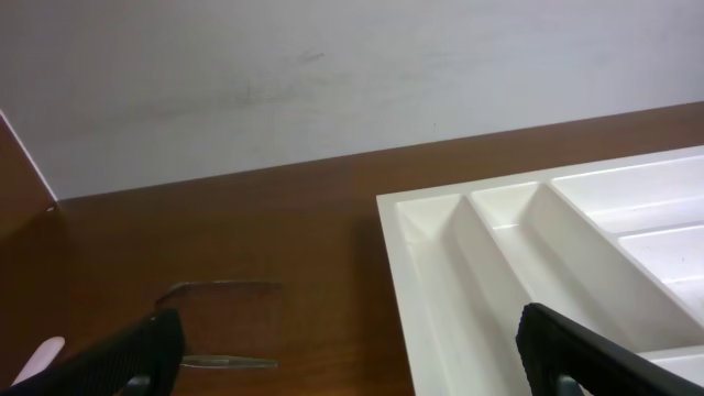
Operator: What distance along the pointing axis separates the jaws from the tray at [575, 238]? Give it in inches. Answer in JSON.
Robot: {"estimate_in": 8.3}
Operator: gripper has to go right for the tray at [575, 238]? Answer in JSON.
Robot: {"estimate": true}
